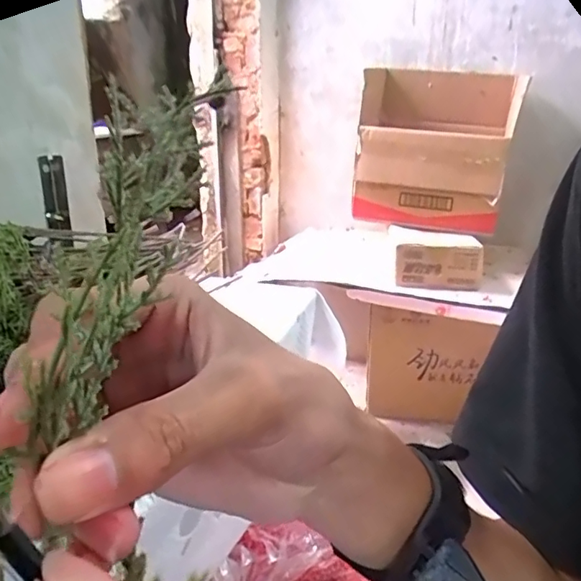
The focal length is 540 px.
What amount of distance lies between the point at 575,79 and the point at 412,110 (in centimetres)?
44.8

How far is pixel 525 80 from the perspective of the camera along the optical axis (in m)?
1.535

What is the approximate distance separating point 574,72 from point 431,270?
713 mm

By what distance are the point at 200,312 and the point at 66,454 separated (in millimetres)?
69

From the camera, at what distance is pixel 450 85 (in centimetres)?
159.4

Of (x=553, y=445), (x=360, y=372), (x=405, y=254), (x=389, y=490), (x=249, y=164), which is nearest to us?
(x=389, y=490)

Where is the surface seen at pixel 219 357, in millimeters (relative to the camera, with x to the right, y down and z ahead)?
(-22, 20, 166)

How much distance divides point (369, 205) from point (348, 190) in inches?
12.87

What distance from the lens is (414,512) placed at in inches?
8.96

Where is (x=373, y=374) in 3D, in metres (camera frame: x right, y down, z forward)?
(0.252, 0.254, 1.631)

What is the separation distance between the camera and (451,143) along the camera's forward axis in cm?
143.7

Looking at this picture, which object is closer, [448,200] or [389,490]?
[389,490]

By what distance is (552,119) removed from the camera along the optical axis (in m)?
1.519

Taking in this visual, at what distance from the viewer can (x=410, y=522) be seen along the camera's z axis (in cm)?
22.8

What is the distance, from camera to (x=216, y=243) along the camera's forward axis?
226.0cm

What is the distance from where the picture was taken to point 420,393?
1.617m

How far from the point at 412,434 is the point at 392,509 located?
1497 millimetres

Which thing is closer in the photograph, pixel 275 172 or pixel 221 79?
pixel 221 79

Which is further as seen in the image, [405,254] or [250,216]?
[250,216]

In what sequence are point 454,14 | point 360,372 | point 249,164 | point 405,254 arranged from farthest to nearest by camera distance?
1. point 360,372
2. point 249,164
3. point 454,14
4. point 405,254

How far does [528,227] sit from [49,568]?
175.0cm

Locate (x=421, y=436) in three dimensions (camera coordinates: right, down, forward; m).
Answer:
(0.399, 0.443, 1.639)

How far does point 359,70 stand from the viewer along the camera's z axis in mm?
1659
